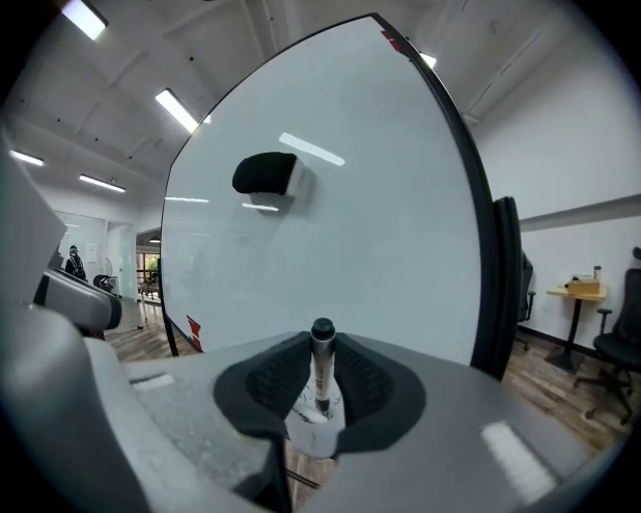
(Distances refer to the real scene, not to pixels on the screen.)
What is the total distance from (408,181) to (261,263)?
0.728 ft

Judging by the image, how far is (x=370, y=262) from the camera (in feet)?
0.522

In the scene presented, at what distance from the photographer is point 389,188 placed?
15.0cm

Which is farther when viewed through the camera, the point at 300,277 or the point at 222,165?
the point at 222,165

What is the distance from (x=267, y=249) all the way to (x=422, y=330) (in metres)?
0.223

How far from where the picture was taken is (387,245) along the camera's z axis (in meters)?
0.152

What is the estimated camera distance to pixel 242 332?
0.867 ft

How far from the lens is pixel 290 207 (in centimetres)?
20.7

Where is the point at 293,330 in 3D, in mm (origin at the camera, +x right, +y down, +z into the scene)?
(-39, 103, 205)

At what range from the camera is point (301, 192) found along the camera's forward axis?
0.200 m

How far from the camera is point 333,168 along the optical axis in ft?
0.587

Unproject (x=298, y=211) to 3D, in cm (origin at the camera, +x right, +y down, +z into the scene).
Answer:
(-3.0, -6.0, 20.1)

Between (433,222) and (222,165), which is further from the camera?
(222,165)

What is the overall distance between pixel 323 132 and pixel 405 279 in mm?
218

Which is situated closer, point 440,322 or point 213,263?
point 440,322

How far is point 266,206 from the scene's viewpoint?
23.0cm

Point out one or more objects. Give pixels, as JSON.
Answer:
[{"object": "black-capped marker", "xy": [321, 370]}]

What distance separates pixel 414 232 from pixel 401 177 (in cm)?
6.1
